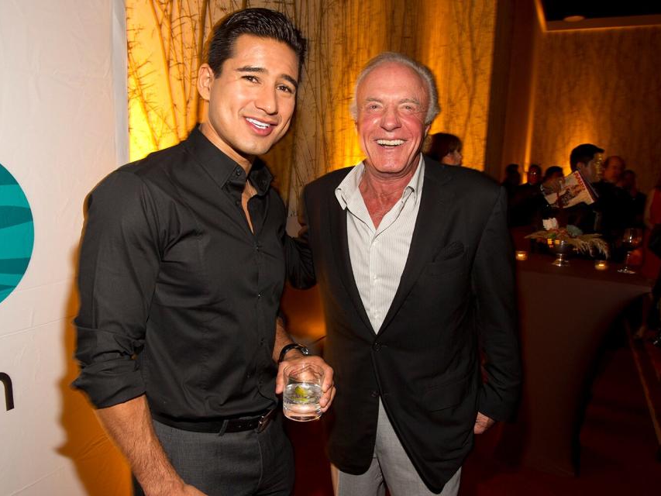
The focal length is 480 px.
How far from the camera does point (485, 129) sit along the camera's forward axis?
5001 millimetres

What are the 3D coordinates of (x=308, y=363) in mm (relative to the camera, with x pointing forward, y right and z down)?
(1334, -60, 321)

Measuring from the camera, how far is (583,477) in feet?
9.62

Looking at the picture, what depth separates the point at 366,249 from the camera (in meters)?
1.61

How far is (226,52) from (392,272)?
83 centimetres

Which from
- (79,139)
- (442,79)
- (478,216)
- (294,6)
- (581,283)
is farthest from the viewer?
(442,79)

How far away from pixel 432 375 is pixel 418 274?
13.7 inches

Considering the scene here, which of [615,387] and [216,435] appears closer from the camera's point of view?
[216,435]

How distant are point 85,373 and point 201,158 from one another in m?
0.60

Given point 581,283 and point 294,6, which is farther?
point 294,6

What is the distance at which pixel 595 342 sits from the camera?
2661mm

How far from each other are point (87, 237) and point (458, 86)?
15.4ft

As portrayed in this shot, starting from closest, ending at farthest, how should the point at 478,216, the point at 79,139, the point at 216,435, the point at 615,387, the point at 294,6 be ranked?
the point at 216,435 → the point at 478,216 → the point at 79,139 → the point at 294,6 → the point at 615,387

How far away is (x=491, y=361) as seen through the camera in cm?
169

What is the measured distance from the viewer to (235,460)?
1.34 m

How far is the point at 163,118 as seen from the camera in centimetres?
211

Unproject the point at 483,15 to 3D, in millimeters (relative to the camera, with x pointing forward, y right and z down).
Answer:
(4808, 1519, -2307)

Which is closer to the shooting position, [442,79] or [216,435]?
[216,435]

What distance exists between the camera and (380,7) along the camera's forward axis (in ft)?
14.2

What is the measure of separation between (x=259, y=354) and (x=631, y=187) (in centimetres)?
806

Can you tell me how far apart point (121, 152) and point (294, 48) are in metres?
1.01

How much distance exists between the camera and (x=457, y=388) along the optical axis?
5.27ft

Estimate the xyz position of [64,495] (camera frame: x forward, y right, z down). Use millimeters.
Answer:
(1943, -1085, 1011)
